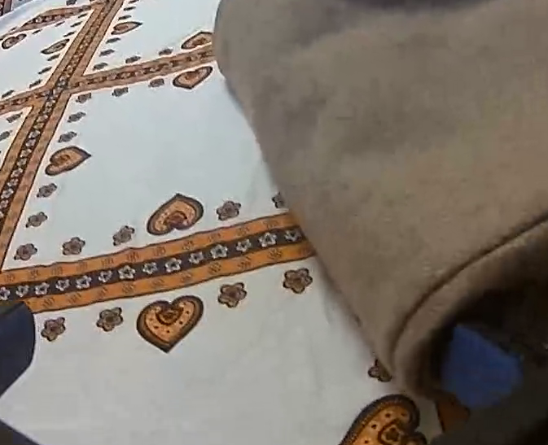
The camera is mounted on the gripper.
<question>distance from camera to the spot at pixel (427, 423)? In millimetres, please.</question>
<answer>166</answer>
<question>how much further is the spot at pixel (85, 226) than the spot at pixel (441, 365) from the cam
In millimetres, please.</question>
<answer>139</answer>
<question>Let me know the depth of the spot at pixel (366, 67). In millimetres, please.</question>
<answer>223</answer>
